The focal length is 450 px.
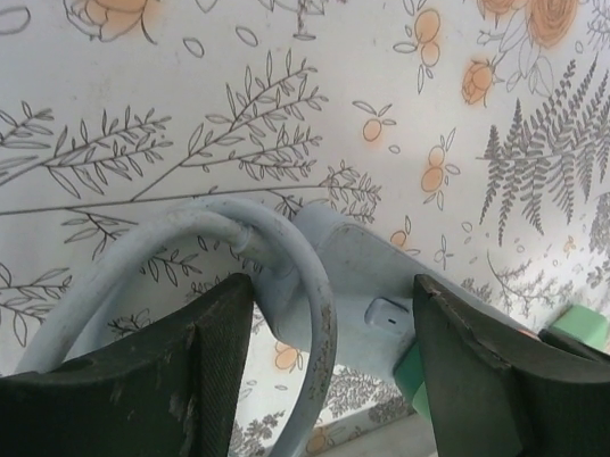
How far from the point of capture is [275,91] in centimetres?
13.5

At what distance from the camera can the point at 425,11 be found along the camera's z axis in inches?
6.09

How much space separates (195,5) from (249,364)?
122mm

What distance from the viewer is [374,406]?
22.5 cm

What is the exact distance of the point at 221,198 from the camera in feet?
0.413

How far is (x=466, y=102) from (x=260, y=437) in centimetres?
16.4

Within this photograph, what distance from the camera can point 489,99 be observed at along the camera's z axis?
19.1cm

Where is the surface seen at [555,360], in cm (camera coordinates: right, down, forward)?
(4.2, 2.2, 7.3)

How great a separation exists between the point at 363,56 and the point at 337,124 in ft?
0.079

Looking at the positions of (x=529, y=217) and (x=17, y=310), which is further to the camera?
(x=529, y=217)

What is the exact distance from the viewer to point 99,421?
0.058m

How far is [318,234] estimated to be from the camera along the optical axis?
0.413 feet

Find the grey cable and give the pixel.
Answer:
(134,258)

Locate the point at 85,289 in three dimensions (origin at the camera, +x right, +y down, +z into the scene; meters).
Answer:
(-0.052, 0.014, 0.107)

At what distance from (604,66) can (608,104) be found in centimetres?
2.7

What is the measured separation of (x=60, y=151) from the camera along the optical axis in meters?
0.110

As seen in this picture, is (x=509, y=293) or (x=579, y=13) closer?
(x=579, y=13)

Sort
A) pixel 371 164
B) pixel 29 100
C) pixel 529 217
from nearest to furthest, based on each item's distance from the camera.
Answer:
pixel 29 100
pixel 371 164
pixel 529 217
